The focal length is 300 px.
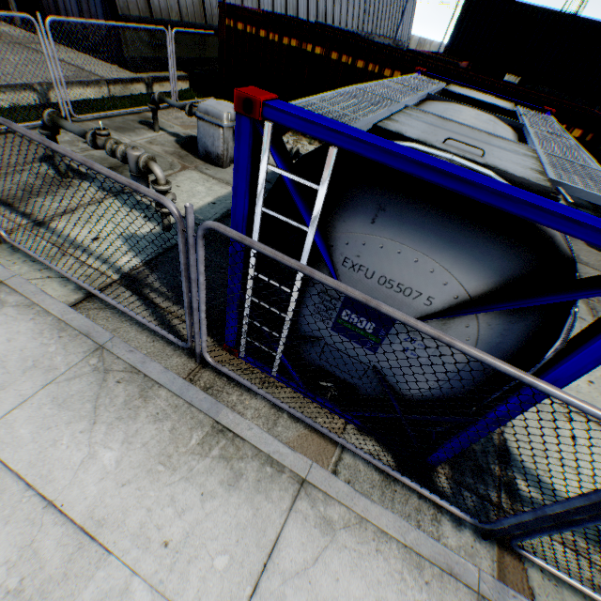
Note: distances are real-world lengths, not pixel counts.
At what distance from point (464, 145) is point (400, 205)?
0.91 m

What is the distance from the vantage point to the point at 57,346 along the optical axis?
3682mm

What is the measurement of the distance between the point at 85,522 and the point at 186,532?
2.82ft

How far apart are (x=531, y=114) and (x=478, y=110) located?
1.97m

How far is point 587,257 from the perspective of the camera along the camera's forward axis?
883cm

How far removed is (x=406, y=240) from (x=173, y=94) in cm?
1172

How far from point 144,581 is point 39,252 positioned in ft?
15.4

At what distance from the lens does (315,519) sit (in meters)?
2.97

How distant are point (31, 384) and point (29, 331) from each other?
79 cm

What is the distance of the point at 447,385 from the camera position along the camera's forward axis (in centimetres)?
282

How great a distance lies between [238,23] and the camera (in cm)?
1012

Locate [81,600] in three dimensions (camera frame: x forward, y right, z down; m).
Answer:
(2.30, -1.68, 2.30)

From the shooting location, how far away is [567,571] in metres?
2.85

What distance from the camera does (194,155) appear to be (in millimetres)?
8312

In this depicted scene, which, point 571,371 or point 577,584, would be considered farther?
point 577,584

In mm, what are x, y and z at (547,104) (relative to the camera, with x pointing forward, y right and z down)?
(7902, 6482, -5149)

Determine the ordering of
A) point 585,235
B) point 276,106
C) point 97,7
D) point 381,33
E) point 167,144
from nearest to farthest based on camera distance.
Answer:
1. point 585,235
2. point 276,106
3. point 167,144
4. point 97,7
5. point 381,33

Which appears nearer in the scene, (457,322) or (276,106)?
(276,106)

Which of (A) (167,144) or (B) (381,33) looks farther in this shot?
(B) (381,33)

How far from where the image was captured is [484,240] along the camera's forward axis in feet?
6.69

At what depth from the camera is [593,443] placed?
4262 mm

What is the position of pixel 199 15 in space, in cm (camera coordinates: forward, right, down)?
(1266, -425, -1201)

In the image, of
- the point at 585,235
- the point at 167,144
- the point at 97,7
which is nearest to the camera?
the point at 585,235
